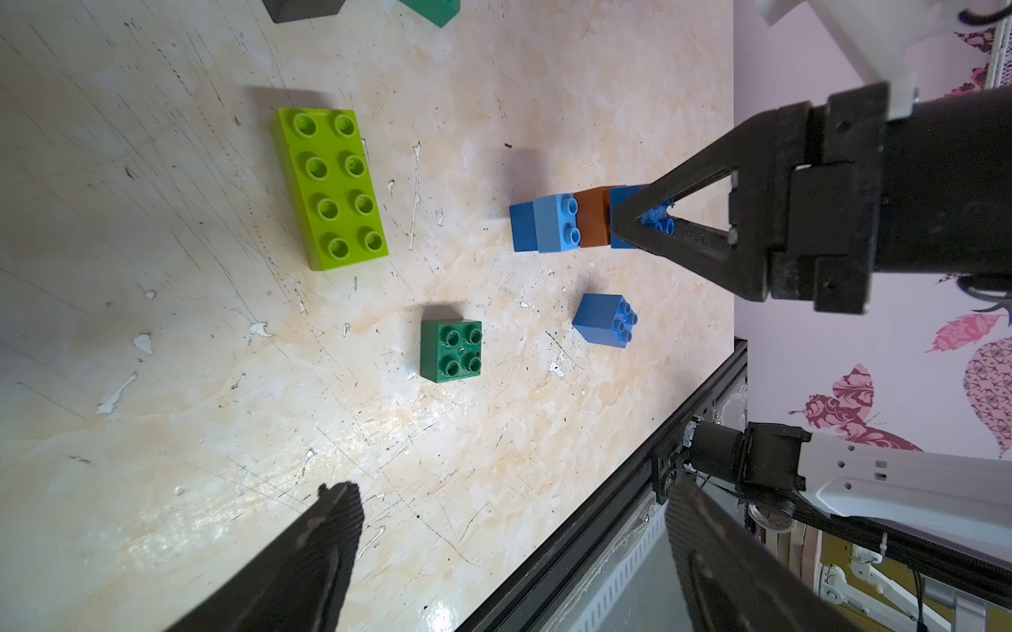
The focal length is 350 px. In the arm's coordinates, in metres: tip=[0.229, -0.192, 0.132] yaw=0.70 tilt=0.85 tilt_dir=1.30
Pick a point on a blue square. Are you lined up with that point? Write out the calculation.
Blue square: at (605, 327)
Going straight down, the gripper lands at: (350, 402)
Offset right in the image ≈ 0.191 m
Offset up in the image ≈ 0.026 m
Image right, in the arm's axes = (cos(yaw), sin(yaw)) = (cos(0.70), sin(0.70)) = (0.765, 0.644)
Image up, in the arm's axes = (-sin(yaw), cos(yaw)) = (-0.644, 0.765)
Move = offset right * image right + offset up * image up = 0.191 * (0.765, 0.644) + 0.026 * (-0.644, 0.765) = (0.129, 0.143) m
Target = tip + move = (0.229, -0.192) + (0.129, 0.143) = (0.358, -0.049) m
Length of the move = sqrt(0.129^2 + 0.143^2) = 0.193 m
Lined up (within 0.02 m)? 0.193 >= 0.02, so no
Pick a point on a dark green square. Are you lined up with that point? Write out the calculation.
Dark green square: at (450, 349)
Going straight down, the gripper lands at: (350, 402)
Offset right in the image ≈ 0.049 m
Offset up in the image ≈ 0.023 m
Image right, in the arm's axes = (cos(yaw), sin(yaw)) = (cos(0.70), sin(0.70)) = (0.765, 0.644)
Image up, in the arm's axes = (-sin(yaw), cos(yaw)) = (-0.644, 0.765)
Move = offset right * image right + offset up * image up = 0.049 * (0.765, 0.644) + 0.023 * (-0.644, 0.765) = (0.023, 0.049) m
Target = tip + move = (0.229, -0.192) + (0.023, 0.049) = (0.252, -0.143) m
Length of the move = sqrt(0.023^2 + 0.049^2) = 0.054 m
Lined up (within 0.02 m)? 0.054 >= 0.02, so no
